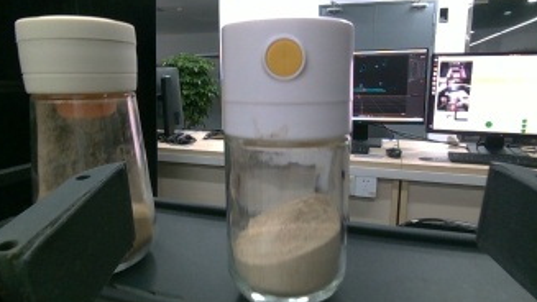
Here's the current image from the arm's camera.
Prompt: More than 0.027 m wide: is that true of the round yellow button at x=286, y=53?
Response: No.

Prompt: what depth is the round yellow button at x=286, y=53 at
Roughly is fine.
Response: About 0.15 m.

